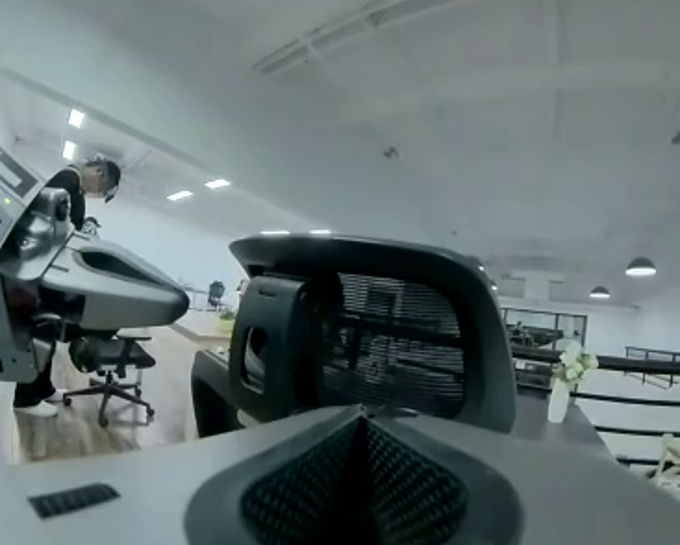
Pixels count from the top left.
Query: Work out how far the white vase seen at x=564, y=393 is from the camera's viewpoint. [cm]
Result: About 85 cm.
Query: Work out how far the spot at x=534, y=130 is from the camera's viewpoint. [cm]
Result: About 266 cm.
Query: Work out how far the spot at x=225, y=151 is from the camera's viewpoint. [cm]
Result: About 274 cm.
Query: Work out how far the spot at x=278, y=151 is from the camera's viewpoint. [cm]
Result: About 313 cm.
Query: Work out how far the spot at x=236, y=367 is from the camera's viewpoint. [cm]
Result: About 22 cm.
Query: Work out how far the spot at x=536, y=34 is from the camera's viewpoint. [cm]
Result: About 158 cm.
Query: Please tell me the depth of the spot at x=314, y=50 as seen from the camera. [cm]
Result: About 218 cm.
